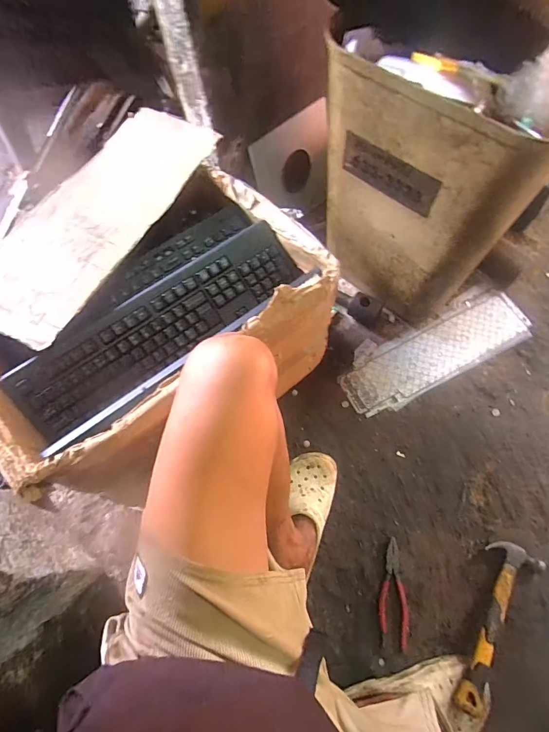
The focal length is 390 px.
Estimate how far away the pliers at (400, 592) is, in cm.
70.8
